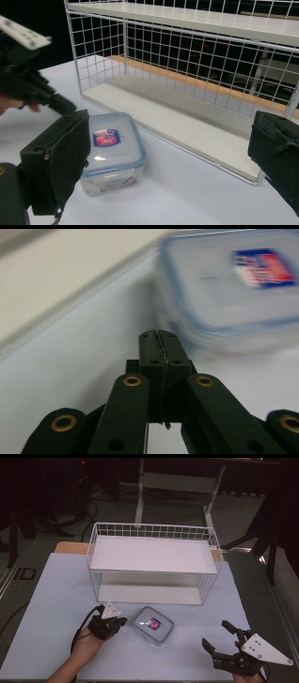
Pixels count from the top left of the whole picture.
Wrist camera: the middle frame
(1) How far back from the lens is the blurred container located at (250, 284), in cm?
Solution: About 13 cm
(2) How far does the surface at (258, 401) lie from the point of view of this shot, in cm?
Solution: About 15 cm
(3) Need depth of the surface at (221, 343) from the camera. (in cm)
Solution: About 12 cm
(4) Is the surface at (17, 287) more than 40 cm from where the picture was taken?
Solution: No
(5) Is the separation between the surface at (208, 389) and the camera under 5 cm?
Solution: No
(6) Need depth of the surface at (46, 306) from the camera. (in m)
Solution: About 0.16 m
